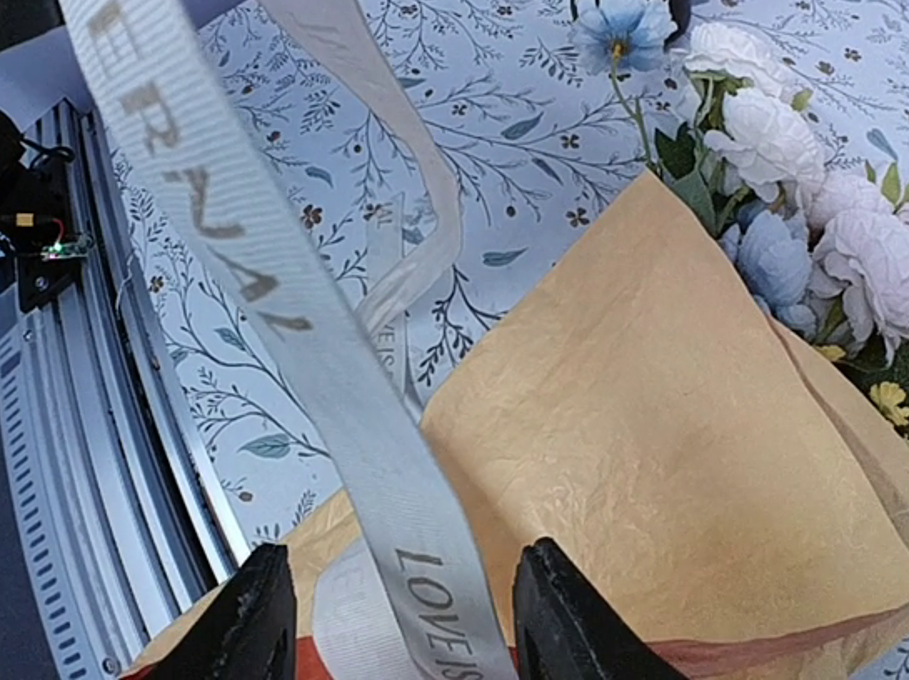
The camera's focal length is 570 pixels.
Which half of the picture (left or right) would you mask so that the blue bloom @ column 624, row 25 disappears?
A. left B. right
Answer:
B
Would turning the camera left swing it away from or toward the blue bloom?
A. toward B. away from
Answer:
B
